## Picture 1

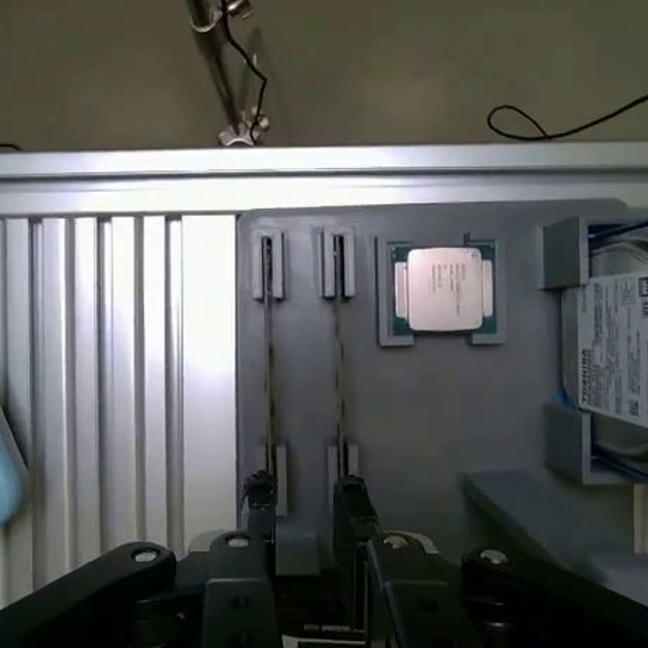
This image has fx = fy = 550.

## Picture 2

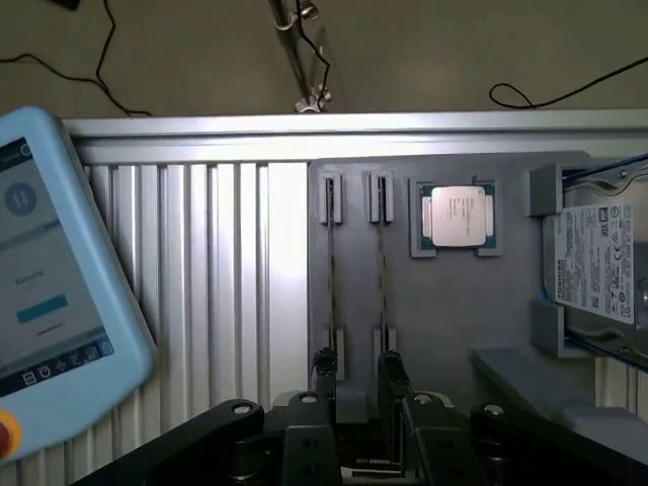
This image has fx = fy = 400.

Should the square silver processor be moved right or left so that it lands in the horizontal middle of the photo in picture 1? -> left
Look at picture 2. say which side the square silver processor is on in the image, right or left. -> right
